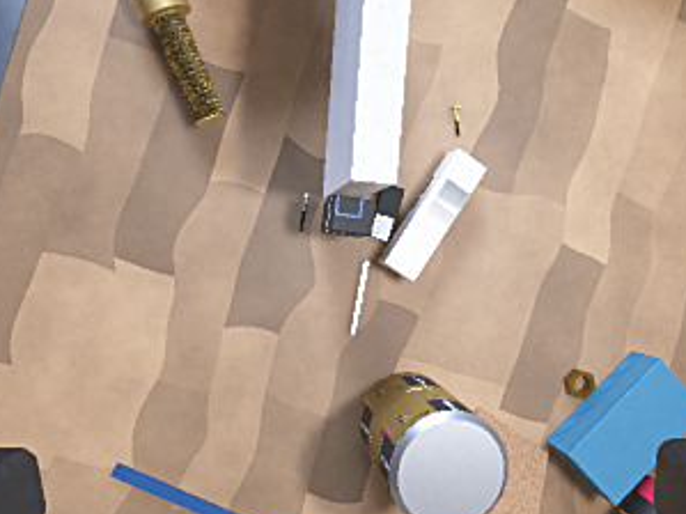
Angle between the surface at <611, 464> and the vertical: 90°
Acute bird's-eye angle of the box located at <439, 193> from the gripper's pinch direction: 55°
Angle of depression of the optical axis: 83°
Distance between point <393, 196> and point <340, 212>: 71mm
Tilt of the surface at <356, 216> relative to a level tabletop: 0°
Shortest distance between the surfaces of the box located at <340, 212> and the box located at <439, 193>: 21mm
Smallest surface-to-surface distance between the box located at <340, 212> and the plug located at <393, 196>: 8mm
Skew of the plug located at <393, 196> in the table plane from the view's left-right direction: 73°
